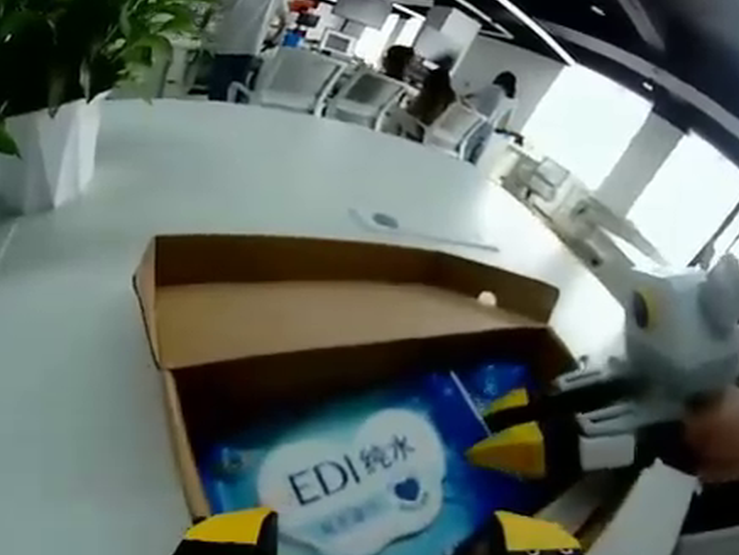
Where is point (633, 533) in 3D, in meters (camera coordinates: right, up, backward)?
(0.292, -0.260, -0.233)

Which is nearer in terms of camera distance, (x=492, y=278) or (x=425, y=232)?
(x=492, y=278)

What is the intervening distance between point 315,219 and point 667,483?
0.631 metres

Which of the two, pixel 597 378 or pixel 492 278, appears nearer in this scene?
pixel 597 378

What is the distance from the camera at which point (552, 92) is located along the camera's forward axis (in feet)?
14.469

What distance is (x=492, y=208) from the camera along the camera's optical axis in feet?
2.837

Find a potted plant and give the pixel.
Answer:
(43, 66)

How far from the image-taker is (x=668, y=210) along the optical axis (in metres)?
3.260

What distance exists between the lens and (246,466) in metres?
0.156

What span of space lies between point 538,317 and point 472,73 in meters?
6.389

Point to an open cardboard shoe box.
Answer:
(332, 329)

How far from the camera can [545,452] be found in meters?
0.159

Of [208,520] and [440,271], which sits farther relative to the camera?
[440,271]

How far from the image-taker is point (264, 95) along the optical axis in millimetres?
1817

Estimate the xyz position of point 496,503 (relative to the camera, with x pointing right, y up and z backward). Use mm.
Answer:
(78, -135, -177)

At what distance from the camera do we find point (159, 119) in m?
0.585

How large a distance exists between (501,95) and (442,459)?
3.519 meters

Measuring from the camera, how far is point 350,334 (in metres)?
0.193

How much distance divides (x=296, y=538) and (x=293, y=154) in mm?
608
